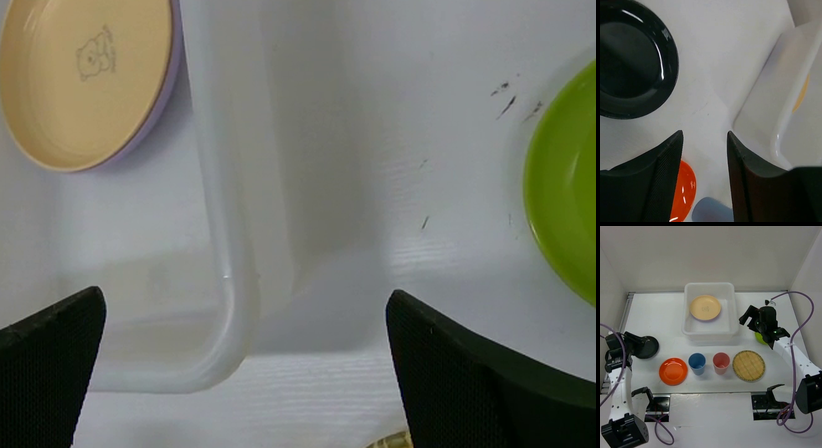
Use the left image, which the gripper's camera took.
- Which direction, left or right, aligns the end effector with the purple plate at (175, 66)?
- Left.
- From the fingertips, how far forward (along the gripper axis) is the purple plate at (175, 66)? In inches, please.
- Approximately 9.9 inches.
